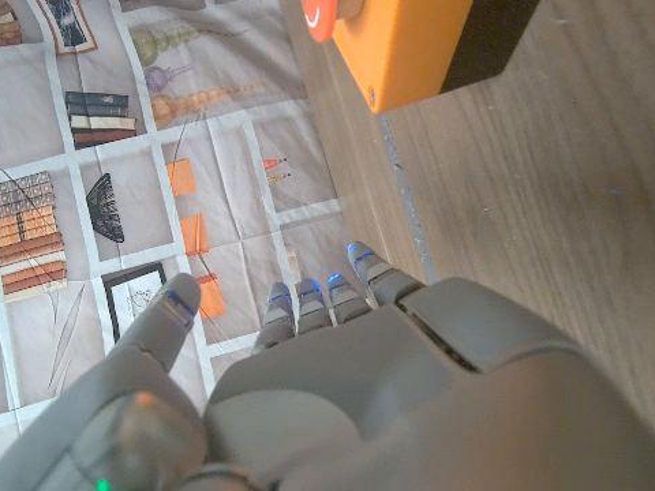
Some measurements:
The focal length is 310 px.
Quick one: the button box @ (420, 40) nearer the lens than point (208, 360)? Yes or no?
Yes.
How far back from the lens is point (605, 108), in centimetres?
11.7cm.
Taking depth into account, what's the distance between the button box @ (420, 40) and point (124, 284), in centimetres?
52.9cm.
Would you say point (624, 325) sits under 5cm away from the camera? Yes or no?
No.
